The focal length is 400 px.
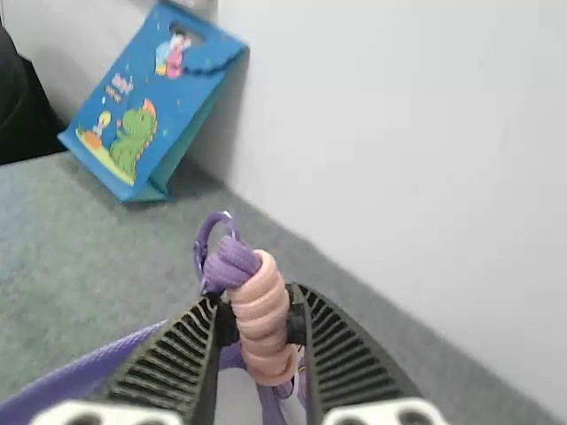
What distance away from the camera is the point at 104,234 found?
0.507m

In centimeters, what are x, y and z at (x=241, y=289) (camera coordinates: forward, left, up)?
(10.4, 1.3, -2.0)

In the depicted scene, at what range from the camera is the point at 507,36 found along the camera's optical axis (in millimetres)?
371

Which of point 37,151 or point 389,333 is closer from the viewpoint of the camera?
point 389,333

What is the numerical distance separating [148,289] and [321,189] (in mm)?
254

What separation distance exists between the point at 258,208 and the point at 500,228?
344mm

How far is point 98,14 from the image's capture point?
761mm

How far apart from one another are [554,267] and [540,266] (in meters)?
0.012

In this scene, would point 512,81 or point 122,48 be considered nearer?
point 512,81

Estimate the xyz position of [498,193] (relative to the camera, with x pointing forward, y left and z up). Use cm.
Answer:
(41.4, -21.3, 2.0)

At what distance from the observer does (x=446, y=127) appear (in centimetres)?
42.6

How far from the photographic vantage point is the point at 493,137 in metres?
0.402

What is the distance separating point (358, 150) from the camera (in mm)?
497

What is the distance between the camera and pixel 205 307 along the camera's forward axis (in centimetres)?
11.1

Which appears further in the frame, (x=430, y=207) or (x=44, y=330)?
(x=430, y=207)

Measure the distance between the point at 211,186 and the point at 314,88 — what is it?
0.243 metres

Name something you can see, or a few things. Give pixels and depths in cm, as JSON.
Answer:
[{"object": "blue gift bag", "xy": [143, 106], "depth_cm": 57.8}, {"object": "white wall", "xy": [399, 133], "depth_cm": 45.9}]

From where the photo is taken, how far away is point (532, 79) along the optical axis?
0.369 m
